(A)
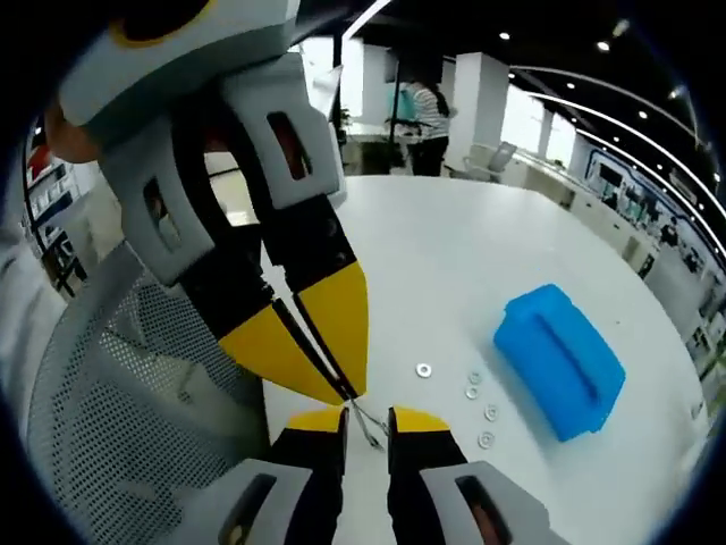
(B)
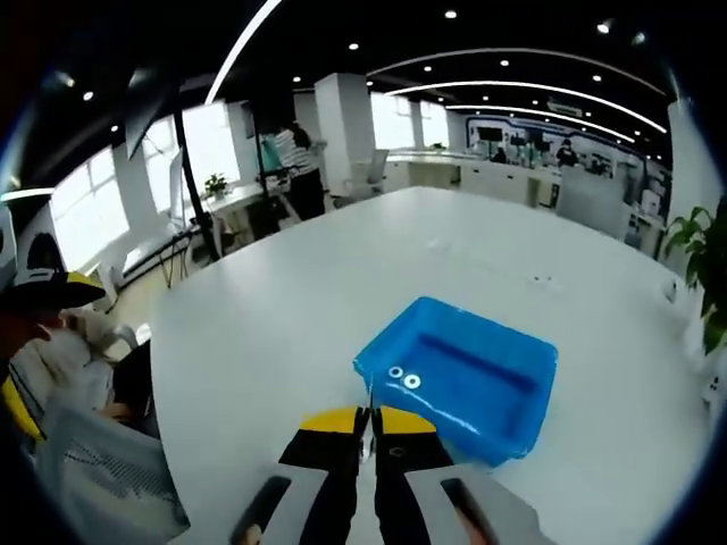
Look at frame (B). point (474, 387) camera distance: 21.3 cm.
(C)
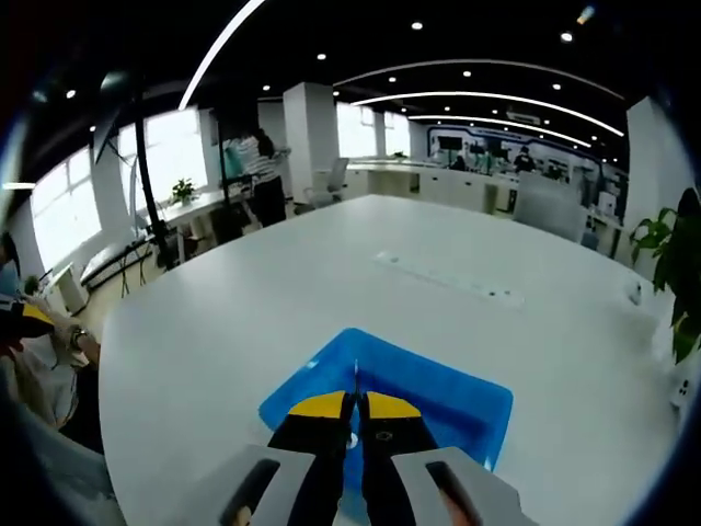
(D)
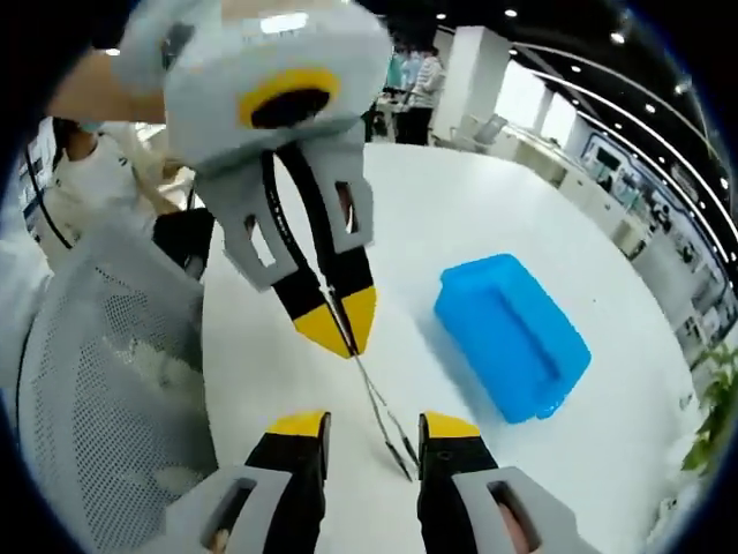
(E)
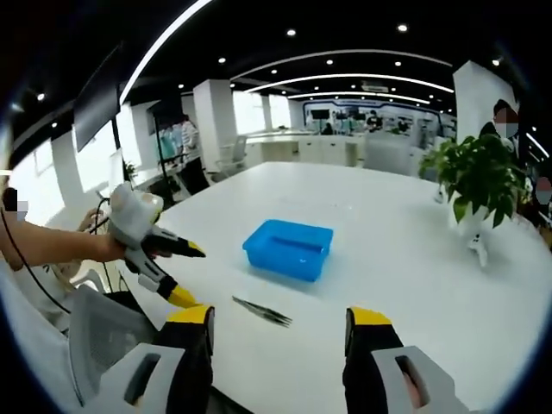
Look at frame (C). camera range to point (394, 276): 40.1 cm.
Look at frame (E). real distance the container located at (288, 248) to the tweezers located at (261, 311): 17.3 cm.
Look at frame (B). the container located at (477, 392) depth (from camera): 20.8 cm.
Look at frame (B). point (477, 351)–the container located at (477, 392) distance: 4.7 cm.
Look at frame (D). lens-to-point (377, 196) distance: 40.5 cm.
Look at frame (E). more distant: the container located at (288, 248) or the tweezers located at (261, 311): The container.
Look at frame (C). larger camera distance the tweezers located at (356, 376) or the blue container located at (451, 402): The tweezers.
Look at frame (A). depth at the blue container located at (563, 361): 21.2 cm.
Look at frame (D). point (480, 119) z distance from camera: 245.4 cm.
